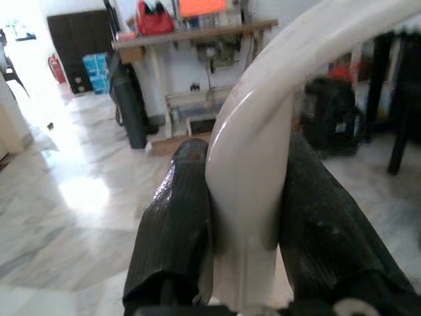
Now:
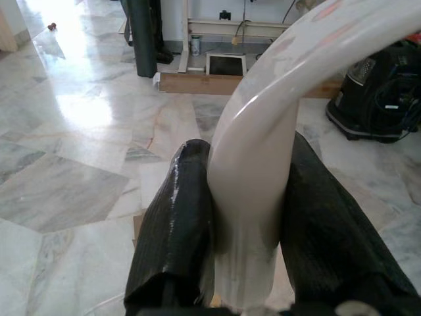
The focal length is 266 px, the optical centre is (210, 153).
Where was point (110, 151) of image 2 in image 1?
[121, 213]
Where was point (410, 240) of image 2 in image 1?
[385, 226]
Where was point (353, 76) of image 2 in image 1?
[306, 110]
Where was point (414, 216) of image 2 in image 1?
[383, 207]
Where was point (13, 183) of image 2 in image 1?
[42, 257]
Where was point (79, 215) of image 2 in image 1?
[105, 270]
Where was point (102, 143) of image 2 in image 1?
[112, 208]
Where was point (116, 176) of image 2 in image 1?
[130, 232]
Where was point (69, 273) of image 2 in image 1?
out of view
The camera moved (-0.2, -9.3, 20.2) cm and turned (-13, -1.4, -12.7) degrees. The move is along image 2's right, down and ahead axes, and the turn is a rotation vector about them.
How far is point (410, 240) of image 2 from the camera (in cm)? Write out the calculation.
In image 1: (385, 226)
Lens distortion: small
With the camera's turn undone = (385, 226) rotated by (13, 1.4, 12.7) degrees = (372, 201)
Disparity in y = 201 - 240 = -39 px
Pixels from centre = 201 - 153 = 48 px
Depth = (focal length · move down - pixels from centre · move ahead) / disparity = (266 · (-9.3) - 48 · 20.2) / (-39) = (-2473.8 - 969.6) / (-39) = -3443.4 / (-39) = 88.3 cm
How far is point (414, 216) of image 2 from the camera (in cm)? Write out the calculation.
In image 1: (383, 207)
Lens distortion: small
With the camera's turn undone = (383, 207) rotated by (13, 1.4, 12.7) degrees = (377, 183)
Disparity in x = 377 - 414 = -37 px
Pixels from centre = 377 - 210 = 167 px
Depth = (focal length · move right - pixels from centre · move ahead) / disparity = (266 · (-0.2) - 167 · 20.2) / (-37) = (-53.2 - 3373.4) / (-37) = -3426.6 / (-37) = 92.6 cm
